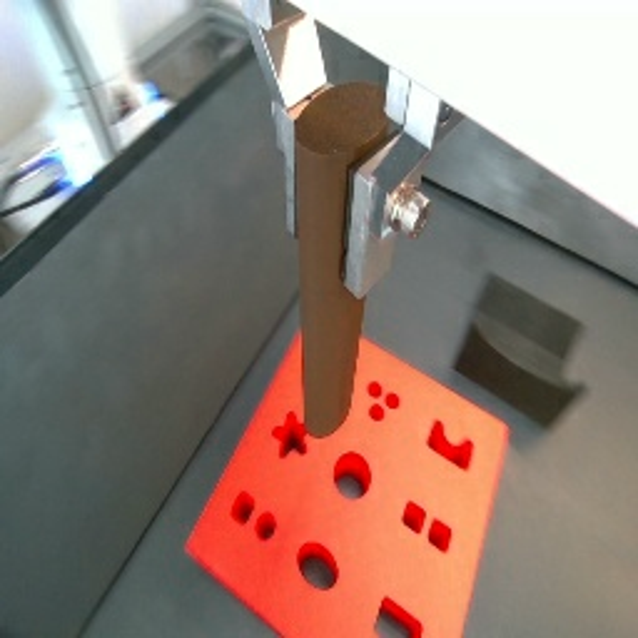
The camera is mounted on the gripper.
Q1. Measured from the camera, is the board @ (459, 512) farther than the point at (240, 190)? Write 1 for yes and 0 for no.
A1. 0

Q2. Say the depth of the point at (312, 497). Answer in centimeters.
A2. 36.4 cm

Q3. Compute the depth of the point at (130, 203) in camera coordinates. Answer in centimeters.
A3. 39.5 cm

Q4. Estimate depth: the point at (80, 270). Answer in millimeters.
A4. 363 mm

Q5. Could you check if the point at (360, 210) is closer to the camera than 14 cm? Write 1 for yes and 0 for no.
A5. 1

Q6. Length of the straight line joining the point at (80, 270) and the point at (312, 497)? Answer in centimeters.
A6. 26.9 cm

